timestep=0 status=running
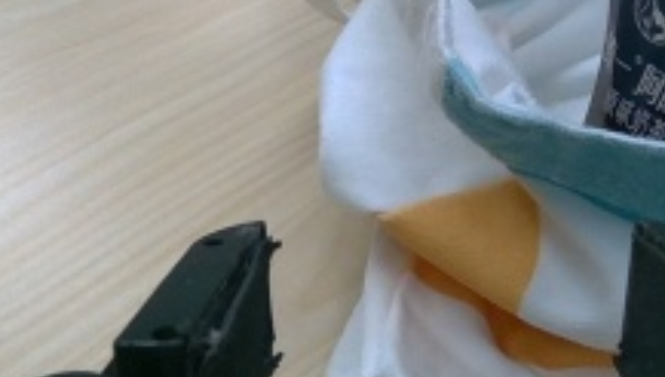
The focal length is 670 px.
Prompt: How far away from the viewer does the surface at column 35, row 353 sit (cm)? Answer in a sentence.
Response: It's 20.8 centimetres away.

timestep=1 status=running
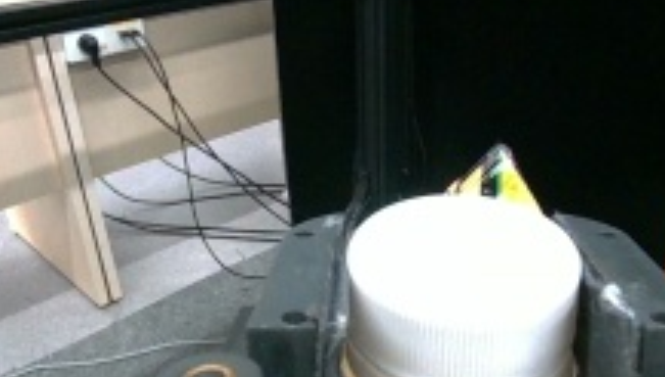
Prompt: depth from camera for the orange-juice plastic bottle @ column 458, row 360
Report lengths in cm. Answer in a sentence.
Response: I'd say 7.5 centimetres.

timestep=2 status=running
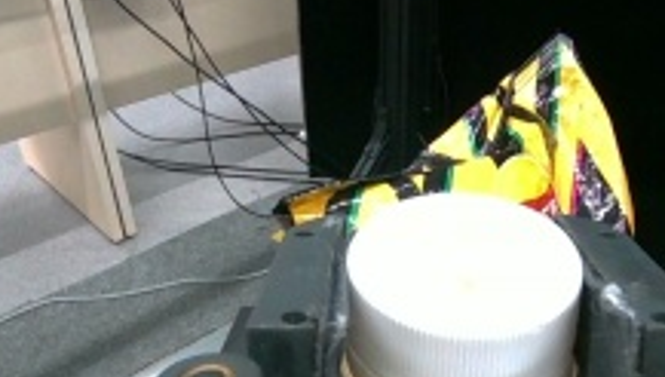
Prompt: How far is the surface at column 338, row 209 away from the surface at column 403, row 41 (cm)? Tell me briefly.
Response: roughly 112.7 centimetres

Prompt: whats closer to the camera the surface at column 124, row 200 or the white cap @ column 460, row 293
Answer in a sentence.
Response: The white cap @ column 460, row 293 is nearer the lens.

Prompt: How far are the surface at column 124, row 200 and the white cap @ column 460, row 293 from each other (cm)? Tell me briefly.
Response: ~161.6 centimetres

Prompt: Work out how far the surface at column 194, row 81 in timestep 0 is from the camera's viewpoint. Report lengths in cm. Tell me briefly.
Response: Somewhere near 30.6 centimetres.

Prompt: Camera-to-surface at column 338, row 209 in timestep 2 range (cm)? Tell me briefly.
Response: Estimated at 20.3 centimetres.

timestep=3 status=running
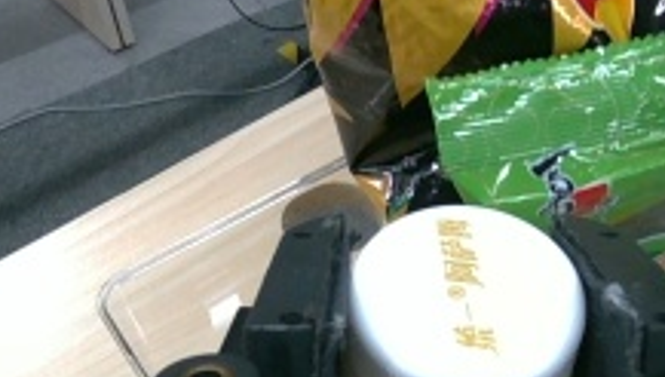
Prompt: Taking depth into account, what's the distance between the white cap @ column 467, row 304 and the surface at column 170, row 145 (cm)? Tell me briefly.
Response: Estimated: 134.3 centimetres.

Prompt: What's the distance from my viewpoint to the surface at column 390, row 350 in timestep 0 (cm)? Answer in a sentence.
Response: I'd estimate 15.9 centimetres.

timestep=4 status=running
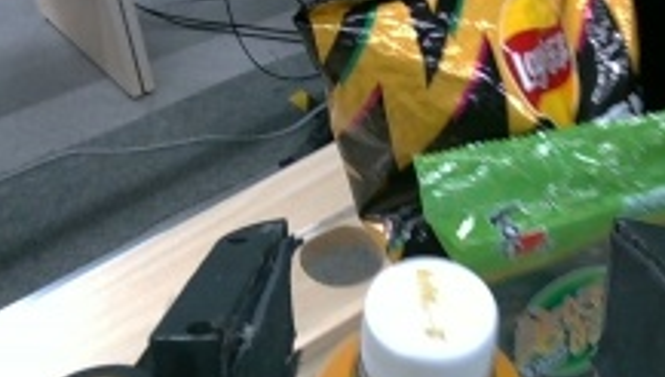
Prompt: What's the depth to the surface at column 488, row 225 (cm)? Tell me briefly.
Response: Depth: 21.4 centimetres.

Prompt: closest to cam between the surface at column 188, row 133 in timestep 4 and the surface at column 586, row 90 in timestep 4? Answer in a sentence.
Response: The surface at column 586, row 90 in timestep 4 is closest.

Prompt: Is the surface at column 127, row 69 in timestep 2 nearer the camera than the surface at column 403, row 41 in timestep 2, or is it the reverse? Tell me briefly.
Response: Should be the surface at column 403, row 41 in timestep 2.

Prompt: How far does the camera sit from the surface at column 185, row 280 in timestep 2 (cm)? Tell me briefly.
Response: Looks like 152.0 centimetres.

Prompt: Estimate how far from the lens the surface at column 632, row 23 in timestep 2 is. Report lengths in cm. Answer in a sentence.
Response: Its depth is about 101.4 centimetres.

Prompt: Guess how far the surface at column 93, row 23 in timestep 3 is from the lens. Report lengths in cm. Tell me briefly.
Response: About 158.9 centimetres.

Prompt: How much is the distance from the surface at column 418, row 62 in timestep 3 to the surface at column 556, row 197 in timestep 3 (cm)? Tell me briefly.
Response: Straight line: 5.3 centimetres.

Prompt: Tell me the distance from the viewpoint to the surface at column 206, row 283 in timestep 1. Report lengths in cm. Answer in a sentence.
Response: It's 172.5 centimetres away.

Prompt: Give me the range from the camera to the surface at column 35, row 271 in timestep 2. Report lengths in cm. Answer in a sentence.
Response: It's about 157.3 centimetres away.

